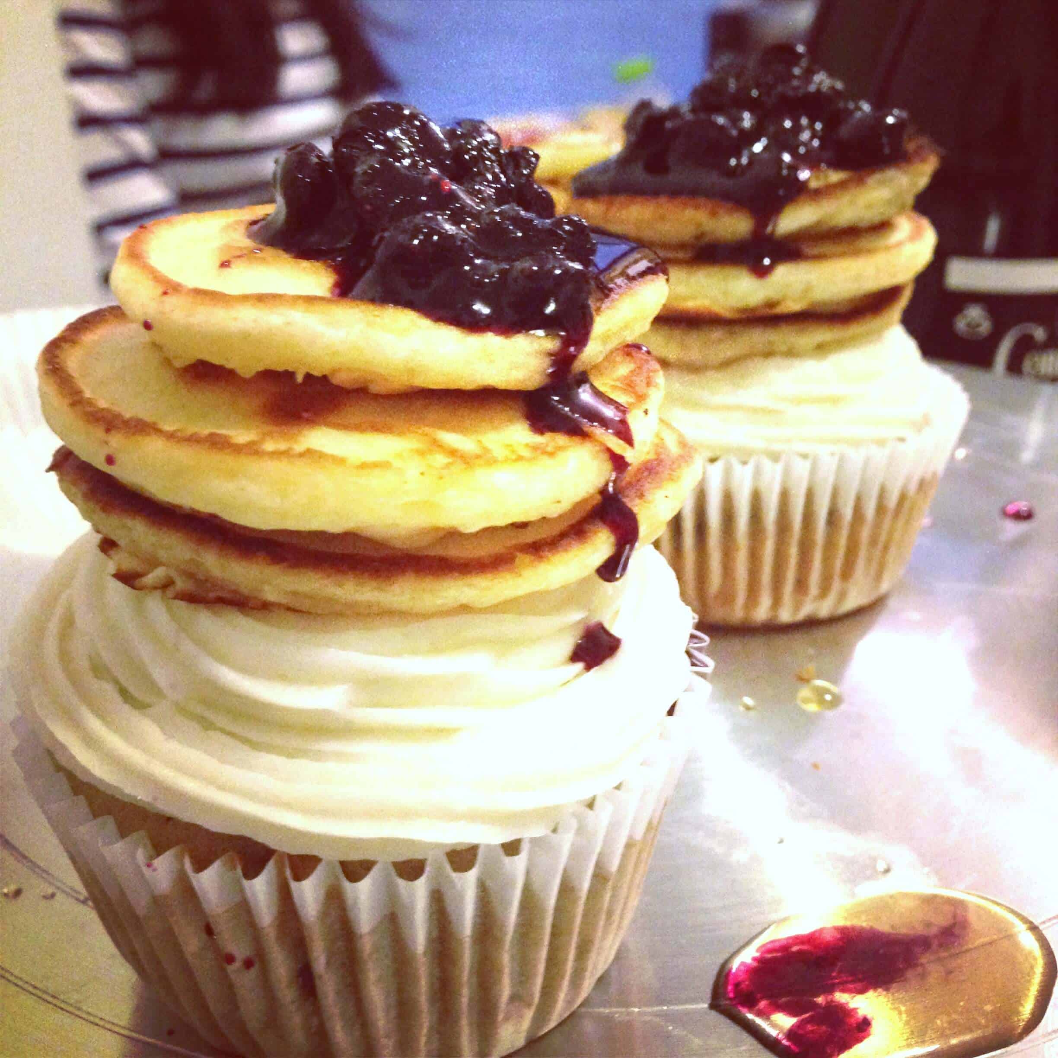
So which is further, the mini pancake at 365,562 or the spot at pixel 705,432? Answer: the spot at pixel 705,432
Okay, the cupcake at 786,332 versus the stack of mini pancakes at 336,456: which one's closer to the camera? Answer: the stack of mini pancakes
I'd like the distance from the camera to the spot at pixel 354,465. Answer: about 16.4 centimeters
Say the depth of the swirl of frosting at 350,710. Answer: about 17.3 centimeters
